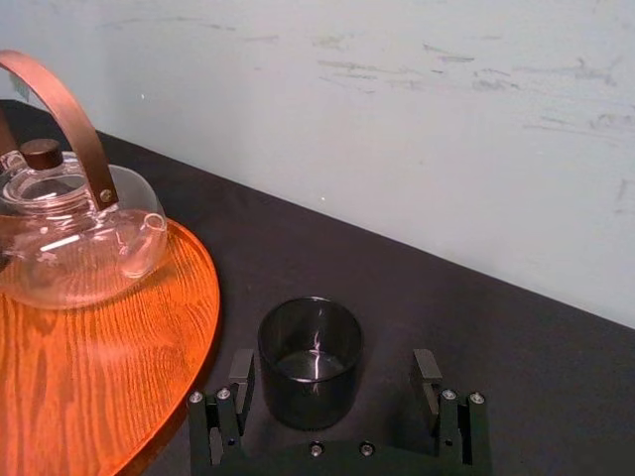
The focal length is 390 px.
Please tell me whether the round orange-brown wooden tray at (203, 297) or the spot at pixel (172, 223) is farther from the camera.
The spot at pixel (172, 223).
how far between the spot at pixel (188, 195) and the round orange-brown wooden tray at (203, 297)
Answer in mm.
188 mm.
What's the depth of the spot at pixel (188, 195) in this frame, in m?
0.484 m.
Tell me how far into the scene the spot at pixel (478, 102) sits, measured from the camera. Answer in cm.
32.0 cm.
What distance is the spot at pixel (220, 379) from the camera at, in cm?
28.3 cm.
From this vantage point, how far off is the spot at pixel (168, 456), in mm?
240 mm.
